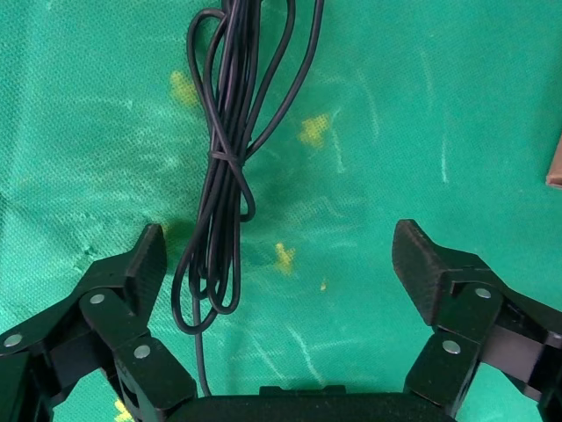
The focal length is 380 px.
[request] Can you tell if the surface at (550,398) is closer to the camera than the surface at (85,182)?
[reply] yes
[request] Distance of the surface at (409,163) from the lens? No need to be exact.
[reply] approximately 185 mm
[request] How do the surface at (542,190) and the surface at (312,162) compare, which is closer to the camera?
[reply] the surface at (312,162)
[request] Depth reading at the surface at (230,61)? No need to be exact.
[reply] approximately 138 mm
[request] How far away does the surface at (119,315) sit from the point where this was shot? No need to be exact.
[reply] approximately 92 mm
